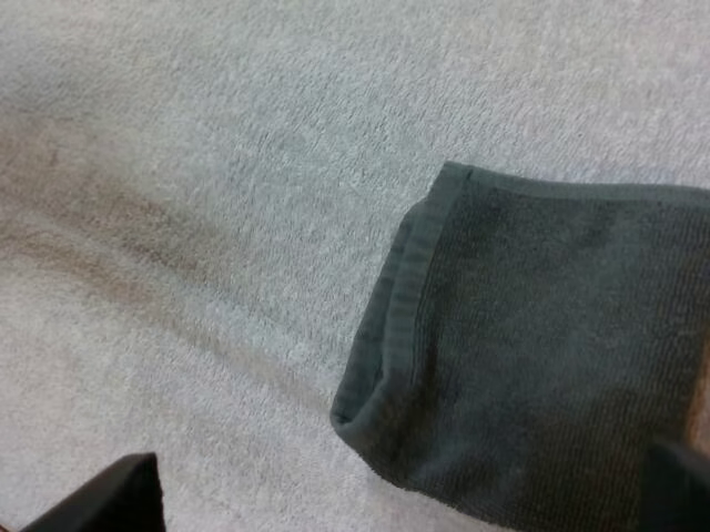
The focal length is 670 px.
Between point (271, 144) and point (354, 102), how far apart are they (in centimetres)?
5.5

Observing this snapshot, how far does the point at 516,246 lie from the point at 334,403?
4.74 inches

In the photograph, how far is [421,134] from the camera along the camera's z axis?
0.359 meters

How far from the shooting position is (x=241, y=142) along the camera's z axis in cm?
40.3

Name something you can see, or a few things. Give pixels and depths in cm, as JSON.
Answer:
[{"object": "folded towel", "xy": [533, 334], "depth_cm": 30.4}]

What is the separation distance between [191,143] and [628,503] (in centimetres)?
30.9

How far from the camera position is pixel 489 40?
1.161 feet

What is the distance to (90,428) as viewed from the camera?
0.404 metres

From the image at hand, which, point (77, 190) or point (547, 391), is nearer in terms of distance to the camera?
point (547, 391)

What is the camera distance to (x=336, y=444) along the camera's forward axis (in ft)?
1.129

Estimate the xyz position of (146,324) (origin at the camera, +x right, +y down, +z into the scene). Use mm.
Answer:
(-128, 29, 403)

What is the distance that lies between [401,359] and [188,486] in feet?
0.467

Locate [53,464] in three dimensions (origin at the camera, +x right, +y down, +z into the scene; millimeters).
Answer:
(-186, 114, 409)

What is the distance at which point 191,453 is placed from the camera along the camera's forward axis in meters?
0.375

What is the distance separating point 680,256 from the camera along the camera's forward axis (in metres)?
0.284

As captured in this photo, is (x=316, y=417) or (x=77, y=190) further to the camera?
(x=77, y=190)

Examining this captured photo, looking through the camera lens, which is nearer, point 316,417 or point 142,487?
point 142,487

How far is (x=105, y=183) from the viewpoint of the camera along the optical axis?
43.6cm
